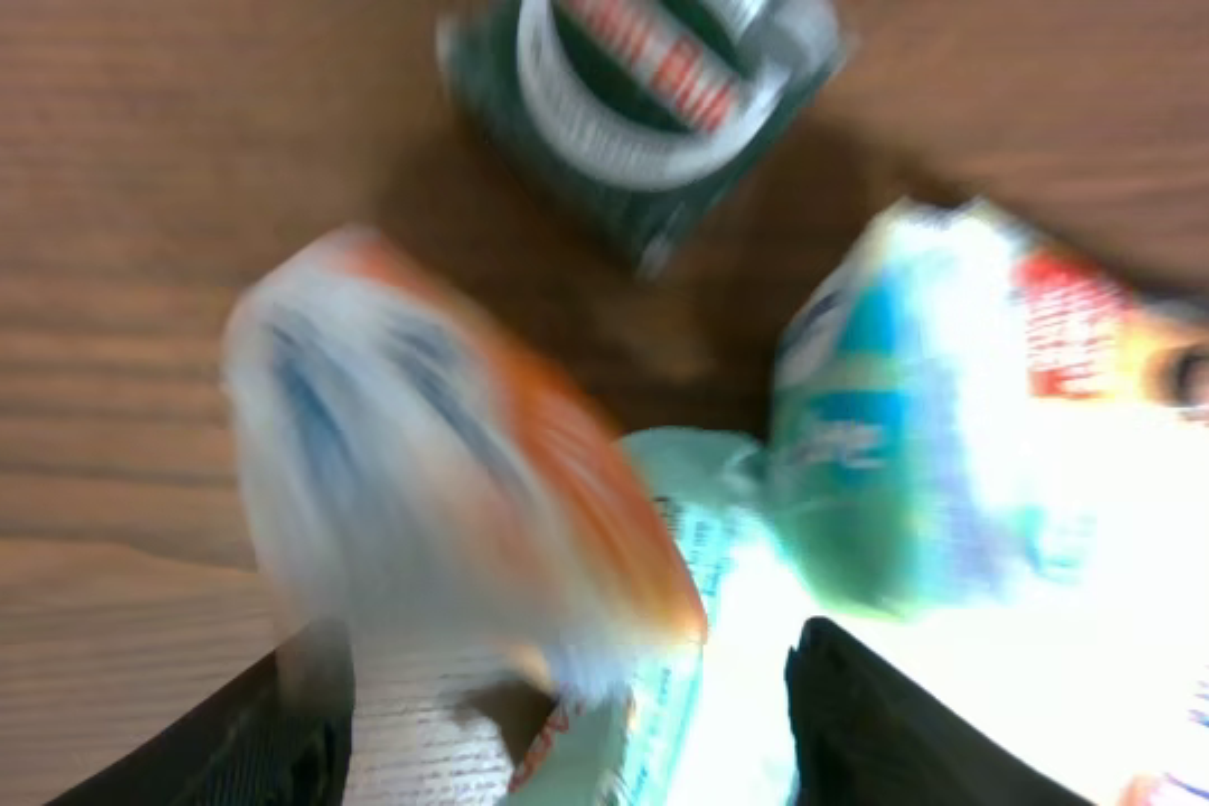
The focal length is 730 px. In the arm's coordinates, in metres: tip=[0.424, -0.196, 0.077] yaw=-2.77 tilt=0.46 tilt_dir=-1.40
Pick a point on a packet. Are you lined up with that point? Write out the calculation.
Packet: pixel (636, 97)
Going straight down, the gripper lands at: (529, 545)
Gap right in the image ≈ 0.019 m
Gap up in the image ≈ 0.097 m
Image right, in the arm's axes = (cos(yaw), sin(yaw)) = (cos(-2.77), sin(-2.77)) = (-0.932, -0.363)
Image up, in the arm's axes = (-sin(yaw), cos(yaw)) = (0.363, -0.932)
Move = gap right × image right + gap up × image up = 0.019 × (-0.932, -0.363) + 0.097 × (0.363, -0.932) = (0.018, -0.097) m
Target = tip + move = (0.424, -0.196) + (0.018, -0.097) = (0.442, -0.293) m
Distance to move = √(0.018² + (-0.097)²) = 0.099 m
Lined up (within 0.02 m)? 0.099 ≥ 0.02, so no
